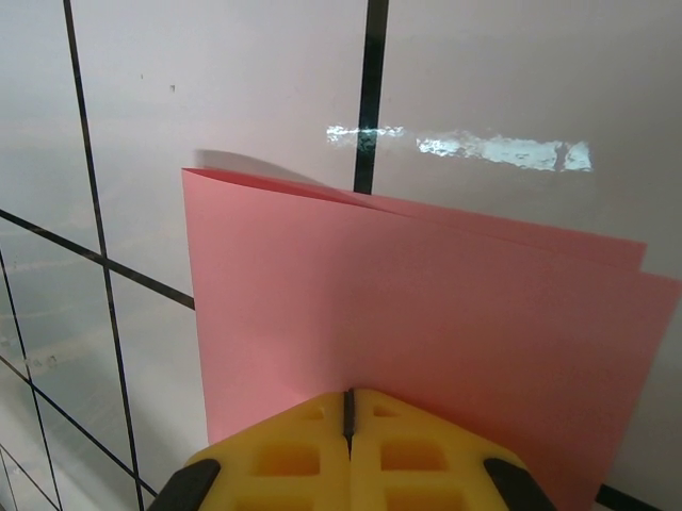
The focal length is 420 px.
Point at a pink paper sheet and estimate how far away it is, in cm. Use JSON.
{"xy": [524, 343], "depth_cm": 6.8}
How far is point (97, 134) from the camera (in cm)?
12.5
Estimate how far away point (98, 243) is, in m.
0.14
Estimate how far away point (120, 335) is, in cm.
15.2
